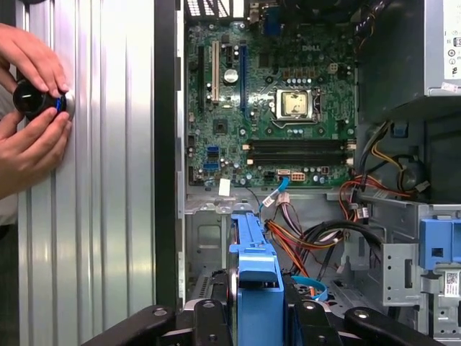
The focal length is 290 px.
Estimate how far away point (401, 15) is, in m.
0.310
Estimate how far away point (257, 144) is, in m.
0.415
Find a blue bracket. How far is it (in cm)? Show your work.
Position in the image: (260, 291)
Endpoints: (238, 281), (281, 277)
Apparent size = √((281 - 238)² + (281 - 277)²) = 43 px
Actual size ≈ 2.0 cm
Depth = focal length × actual size / apparent size = 290 × 2.0 / 43 = 13.5 cm
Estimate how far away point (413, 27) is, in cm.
29.0
